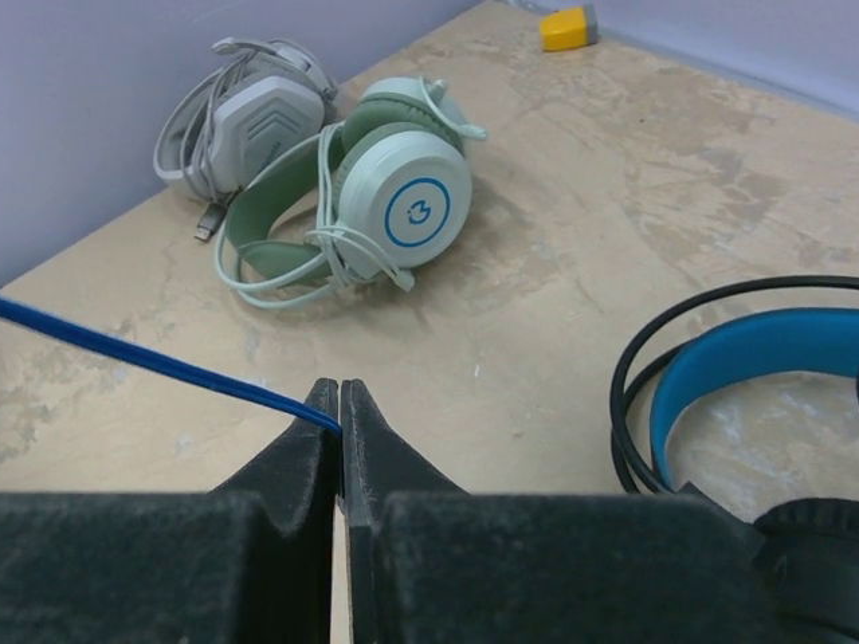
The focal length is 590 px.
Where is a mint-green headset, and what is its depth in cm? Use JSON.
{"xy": [392, 208], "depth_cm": 39.3}
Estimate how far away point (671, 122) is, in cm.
46.1
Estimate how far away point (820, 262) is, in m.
0.347
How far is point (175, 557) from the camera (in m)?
0.032
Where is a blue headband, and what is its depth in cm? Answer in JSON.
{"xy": [819, 341], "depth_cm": 28.9}
